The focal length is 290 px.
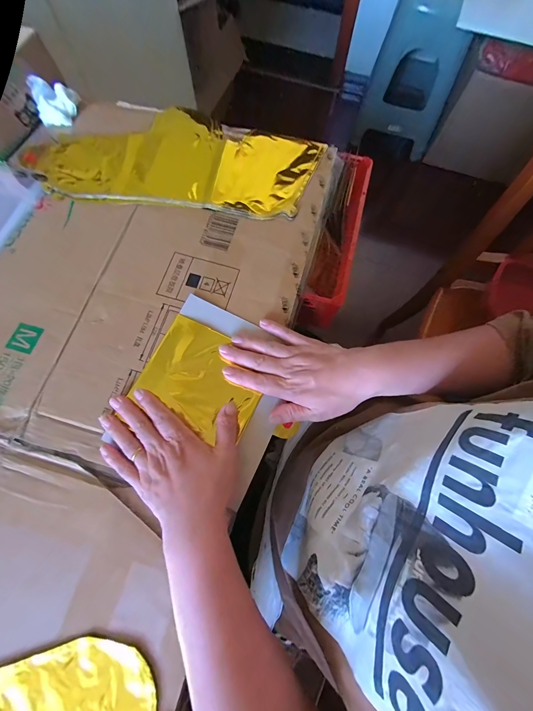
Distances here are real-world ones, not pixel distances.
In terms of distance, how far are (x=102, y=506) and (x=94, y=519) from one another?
1.3 cm

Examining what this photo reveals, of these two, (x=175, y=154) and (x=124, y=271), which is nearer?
(x=124, y=271)

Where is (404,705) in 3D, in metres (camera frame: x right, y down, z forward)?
(0.070, 0.177, 0.148)

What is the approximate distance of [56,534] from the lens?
11.23 inches

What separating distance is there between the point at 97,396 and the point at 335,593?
0.972 feet

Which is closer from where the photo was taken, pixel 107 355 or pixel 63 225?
pixel 107 355

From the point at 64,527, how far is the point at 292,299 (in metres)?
0.345

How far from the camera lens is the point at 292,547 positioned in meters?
0.328

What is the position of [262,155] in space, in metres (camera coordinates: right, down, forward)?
(-0.006, -0.299, 0.435)

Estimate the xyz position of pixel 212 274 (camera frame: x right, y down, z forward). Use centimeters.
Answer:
(-7.0, -10.5, 37.7)

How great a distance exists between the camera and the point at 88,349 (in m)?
0.344

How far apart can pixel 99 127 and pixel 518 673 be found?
72.0cm

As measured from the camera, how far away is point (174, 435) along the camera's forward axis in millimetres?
291

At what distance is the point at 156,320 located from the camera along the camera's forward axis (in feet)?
1.173

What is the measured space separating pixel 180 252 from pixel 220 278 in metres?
0.066

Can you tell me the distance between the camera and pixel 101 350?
13.55 inches

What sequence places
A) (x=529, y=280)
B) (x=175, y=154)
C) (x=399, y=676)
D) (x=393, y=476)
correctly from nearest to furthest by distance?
(x=399, y=676), (x=393, y=476), (x=175, y=154), (x=529, y=280)

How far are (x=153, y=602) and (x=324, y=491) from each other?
0.623 feet

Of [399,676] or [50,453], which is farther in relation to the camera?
[50,453]

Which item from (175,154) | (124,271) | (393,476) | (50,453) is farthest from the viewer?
(175,154)

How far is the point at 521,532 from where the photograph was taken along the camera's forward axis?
0.160 m

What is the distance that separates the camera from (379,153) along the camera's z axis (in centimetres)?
152.4

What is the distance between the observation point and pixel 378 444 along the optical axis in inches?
12.25
